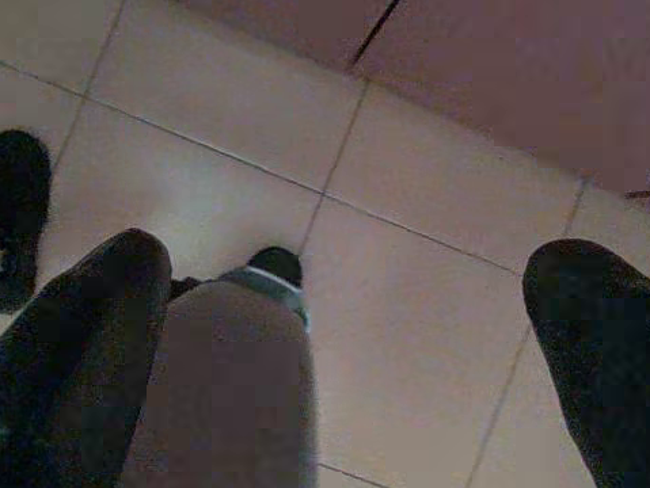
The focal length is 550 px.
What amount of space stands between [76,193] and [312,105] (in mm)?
274

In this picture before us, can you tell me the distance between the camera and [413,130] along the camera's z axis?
2.039ft

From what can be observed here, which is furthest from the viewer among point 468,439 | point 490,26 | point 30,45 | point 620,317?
point 468,439

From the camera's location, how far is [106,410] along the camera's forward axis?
6.9 cm

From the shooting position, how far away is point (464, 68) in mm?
471

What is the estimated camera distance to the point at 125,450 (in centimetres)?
7.8

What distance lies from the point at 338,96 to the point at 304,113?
42 mm

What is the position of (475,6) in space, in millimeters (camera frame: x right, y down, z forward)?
(103, -163, 374)

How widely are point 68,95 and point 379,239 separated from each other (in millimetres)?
373

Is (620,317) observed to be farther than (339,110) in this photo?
No

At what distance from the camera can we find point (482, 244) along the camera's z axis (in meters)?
0.644

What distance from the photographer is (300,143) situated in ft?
1.981

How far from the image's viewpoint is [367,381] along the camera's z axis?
25.04 inches

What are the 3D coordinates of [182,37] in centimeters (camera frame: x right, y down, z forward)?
(-15.4, -22.3, 57.5)

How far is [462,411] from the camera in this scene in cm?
65.9

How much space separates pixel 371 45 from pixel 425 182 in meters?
0.189

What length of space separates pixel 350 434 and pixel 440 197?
29.2 cm

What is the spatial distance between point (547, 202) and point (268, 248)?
332mm

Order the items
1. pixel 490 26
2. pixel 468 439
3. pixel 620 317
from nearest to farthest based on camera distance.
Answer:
pixel 620 317, pixel 490 26, pixel 468 439

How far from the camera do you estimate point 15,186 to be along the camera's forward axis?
547 millimetres

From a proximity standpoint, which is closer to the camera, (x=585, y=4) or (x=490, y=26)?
(x=585, y=4)

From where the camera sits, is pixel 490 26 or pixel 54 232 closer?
pixel 490 26

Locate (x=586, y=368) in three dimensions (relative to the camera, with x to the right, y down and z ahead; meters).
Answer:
(0.037, 0.018, 0.080)
